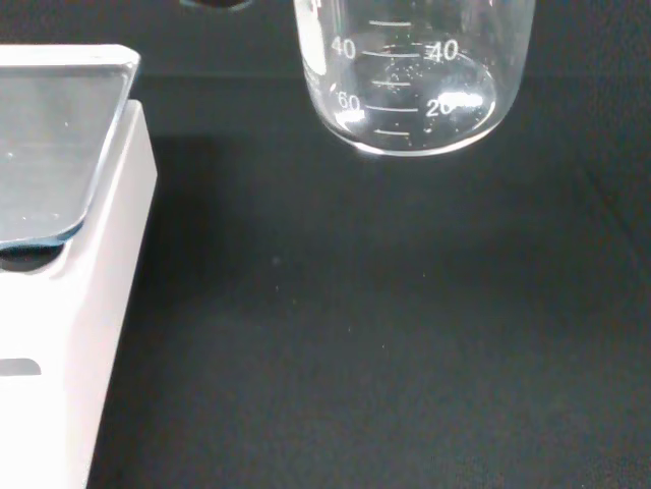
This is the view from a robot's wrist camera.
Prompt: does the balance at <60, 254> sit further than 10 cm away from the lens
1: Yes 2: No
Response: 1: Yes

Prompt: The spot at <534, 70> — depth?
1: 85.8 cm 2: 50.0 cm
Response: 2: 50.0 cm

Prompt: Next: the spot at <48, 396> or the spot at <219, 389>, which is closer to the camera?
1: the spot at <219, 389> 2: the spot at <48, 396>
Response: 2: the spot at <48, 396>

